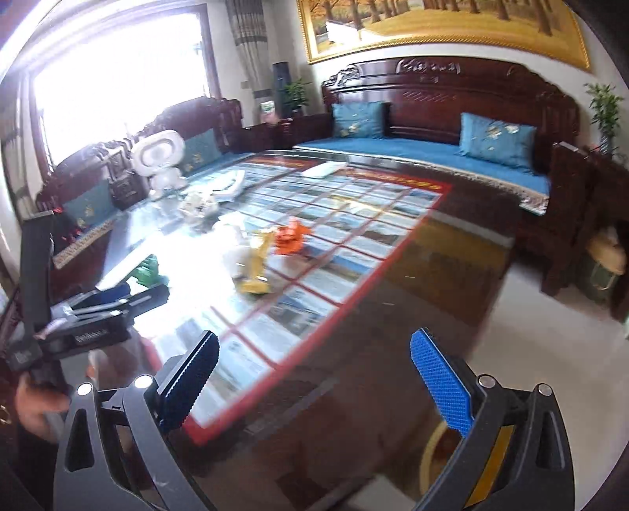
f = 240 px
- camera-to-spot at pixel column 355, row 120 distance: 1657 millimetres
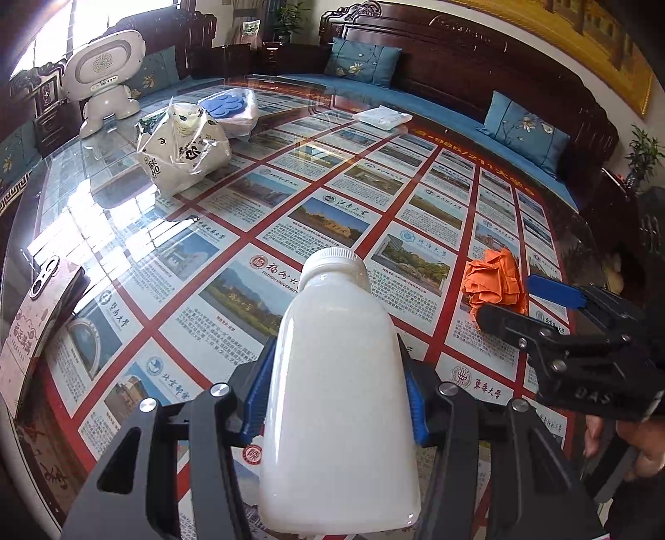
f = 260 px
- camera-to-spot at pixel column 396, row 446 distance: 62 millimetres
